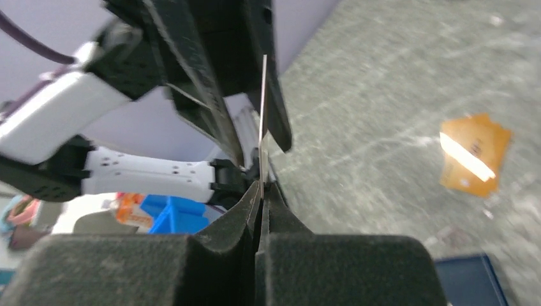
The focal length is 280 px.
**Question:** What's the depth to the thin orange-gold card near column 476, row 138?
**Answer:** Its depth is about 0.344m.

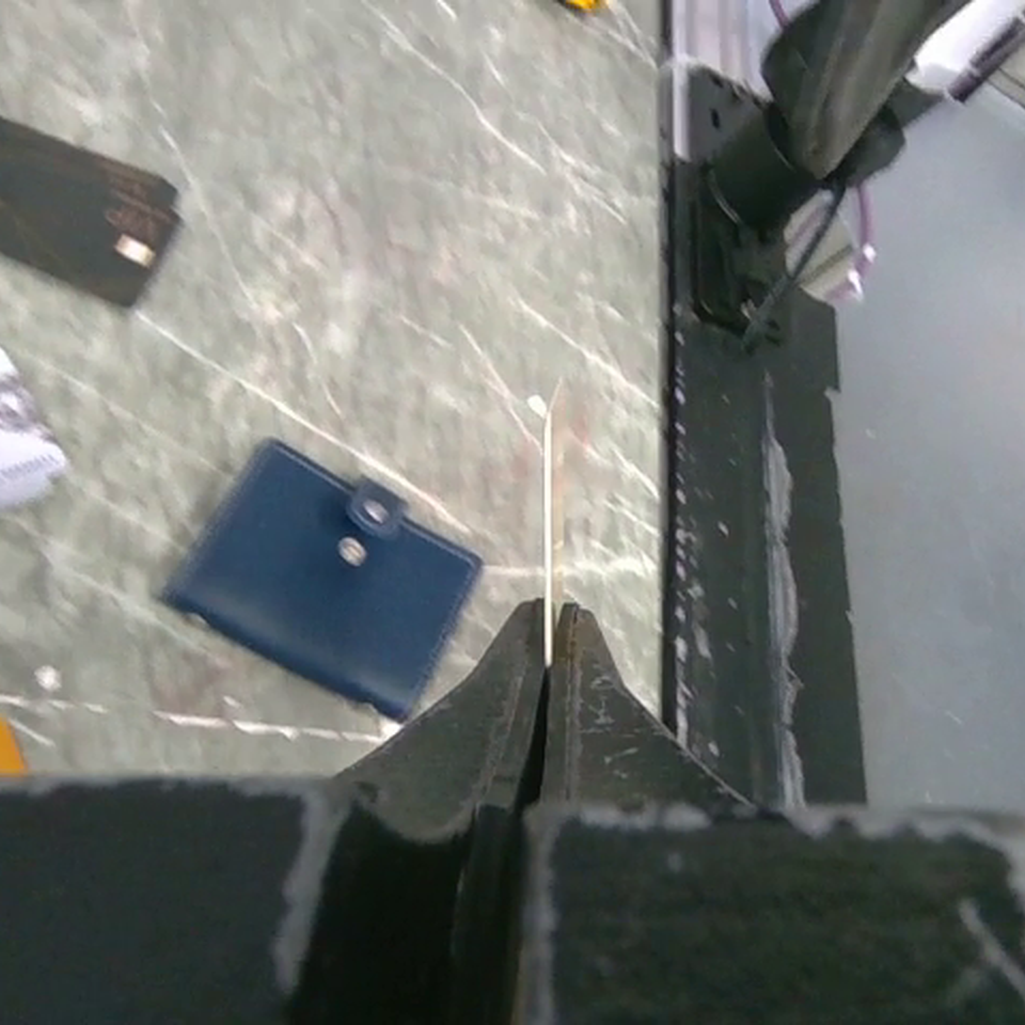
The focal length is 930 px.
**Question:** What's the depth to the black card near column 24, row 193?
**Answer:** Its depth is about 0.367m.

